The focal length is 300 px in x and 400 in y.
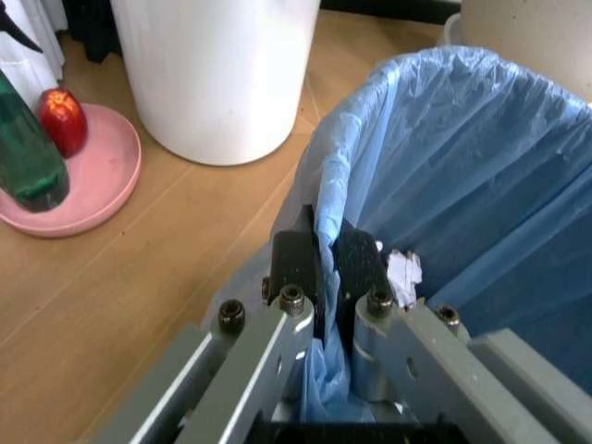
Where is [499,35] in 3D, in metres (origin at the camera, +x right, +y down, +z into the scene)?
(0.454, -0.311, 0.655)

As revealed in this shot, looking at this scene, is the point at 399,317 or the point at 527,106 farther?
the point at 527,106

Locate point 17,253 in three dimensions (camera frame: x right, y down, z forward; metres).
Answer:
(-0.398, 0.033, 0.423)

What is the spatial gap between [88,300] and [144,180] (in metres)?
0.175

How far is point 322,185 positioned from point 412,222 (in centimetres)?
15.5

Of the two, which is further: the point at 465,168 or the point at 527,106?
the point at 465,168

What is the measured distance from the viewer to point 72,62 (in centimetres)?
62.0

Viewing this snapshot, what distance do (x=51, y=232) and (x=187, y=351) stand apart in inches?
18.96

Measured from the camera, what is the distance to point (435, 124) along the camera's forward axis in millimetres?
173

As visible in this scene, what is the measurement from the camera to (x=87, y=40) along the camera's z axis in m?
0.634

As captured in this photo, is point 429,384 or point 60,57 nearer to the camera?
point 429,384

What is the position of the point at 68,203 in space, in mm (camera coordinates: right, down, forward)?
(-356, -24, 466)

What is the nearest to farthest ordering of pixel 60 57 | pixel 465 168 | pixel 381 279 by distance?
pixel 381 279, pixel 465 168, pixel 60 57

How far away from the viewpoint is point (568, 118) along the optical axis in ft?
0.526

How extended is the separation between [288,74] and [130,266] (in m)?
0.343

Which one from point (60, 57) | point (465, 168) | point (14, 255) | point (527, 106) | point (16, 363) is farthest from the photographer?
point (60, 57)

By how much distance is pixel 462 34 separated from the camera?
75.3cm

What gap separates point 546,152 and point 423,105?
0.260ft

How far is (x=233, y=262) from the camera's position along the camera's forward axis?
48.8 centimetres

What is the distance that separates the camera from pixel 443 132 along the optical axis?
0.581 ft

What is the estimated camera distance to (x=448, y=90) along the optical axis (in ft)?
0.519

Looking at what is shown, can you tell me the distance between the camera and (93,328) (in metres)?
0.400

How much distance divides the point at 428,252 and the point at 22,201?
1.787 ft
